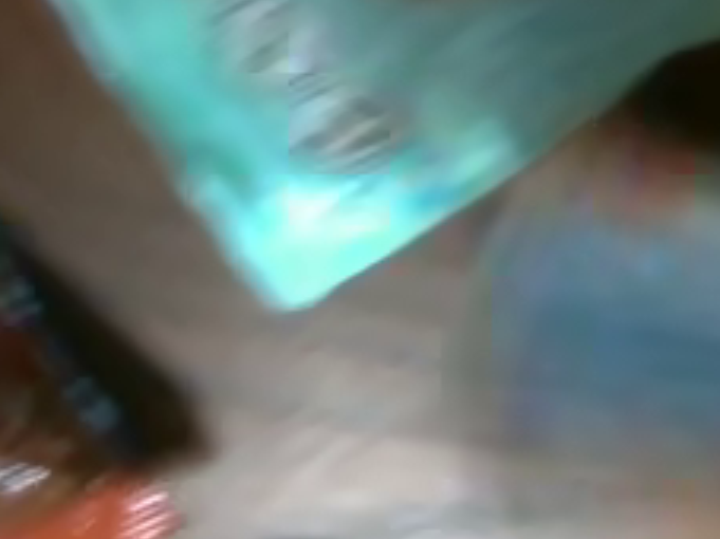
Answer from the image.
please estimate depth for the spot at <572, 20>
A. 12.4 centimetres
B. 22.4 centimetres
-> A
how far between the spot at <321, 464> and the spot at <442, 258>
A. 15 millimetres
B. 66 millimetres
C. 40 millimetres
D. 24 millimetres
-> C
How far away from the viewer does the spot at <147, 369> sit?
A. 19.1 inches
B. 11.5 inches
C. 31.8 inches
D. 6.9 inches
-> D
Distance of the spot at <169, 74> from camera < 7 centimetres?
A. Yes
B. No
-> B
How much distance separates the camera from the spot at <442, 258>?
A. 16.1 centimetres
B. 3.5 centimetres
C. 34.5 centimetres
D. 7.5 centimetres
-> A
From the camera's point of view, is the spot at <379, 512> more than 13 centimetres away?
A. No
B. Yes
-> B
